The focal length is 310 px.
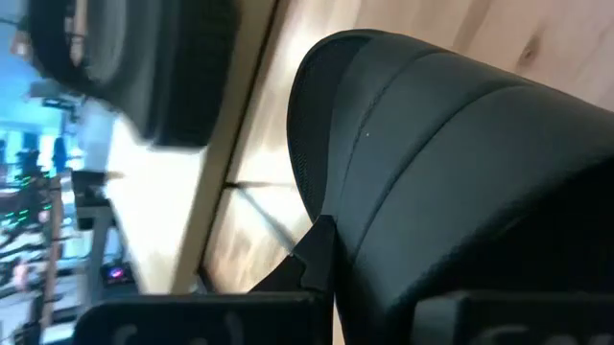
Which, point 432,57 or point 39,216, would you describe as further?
point 39,216

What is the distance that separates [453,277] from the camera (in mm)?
61

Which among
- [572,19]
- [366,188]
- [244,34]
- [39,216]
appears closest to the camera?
[366,188]

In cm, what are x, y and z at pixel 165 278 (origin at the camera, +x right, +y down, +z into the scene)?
(-22.7, 16.2, 48.6)

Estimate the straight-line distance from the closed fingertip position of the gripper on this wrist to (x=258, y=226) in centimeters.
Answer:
26.4

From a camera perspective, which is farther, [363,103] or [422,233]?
[363,103]

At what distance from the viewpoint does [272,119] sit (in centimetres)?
35.0

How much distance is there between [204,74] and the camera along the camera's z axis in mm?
349

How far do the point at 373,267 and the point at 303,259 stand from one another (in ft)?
0.05

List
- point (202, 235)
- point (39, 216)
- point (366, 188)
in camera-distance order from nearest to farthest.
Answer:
point (366, 188), point (202, 235), point (39, 216)

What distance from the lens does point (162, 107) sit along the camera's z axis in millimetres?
343

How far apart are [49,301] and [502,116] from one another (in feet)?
12.03

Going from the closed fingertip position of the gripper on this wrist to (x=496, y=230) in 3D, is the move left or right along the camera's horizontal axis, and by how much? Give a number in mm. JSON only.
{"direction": "right", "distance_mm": 25}

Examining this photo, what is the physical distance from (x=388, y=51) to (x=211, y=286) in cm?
41.7

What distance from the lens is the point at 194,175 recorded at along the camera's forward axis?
0.43m

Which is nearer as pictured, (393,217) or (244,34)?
(393,217)

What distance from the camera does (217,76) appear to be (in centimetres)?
35.8

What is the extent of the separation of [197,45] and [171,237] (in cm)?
29.4

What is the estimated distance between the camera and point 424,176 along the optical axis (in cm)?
7.0

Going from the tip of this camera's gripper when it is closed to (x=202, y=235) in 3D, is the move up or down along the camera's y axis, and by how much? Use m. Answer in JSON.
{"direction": "down", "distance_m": 0.068}

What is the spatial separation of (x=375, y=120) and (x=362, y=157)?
1.1 cm

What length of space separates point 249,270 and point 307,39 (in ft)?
0.87

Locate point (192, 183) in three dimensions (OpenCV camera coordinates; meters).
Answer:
(-0.163, 0.011, 0.430)

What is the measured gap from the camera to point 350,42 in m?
0.11

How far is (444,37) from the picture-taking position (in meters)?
0.21

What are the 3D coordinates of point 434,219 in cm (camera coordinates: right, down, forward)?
(2.6, 0.9, 6.5)

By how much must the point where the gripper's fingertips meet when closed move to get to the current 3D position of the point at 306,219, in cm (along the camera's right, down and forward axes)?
(-1.3, 2.4, 19.1)
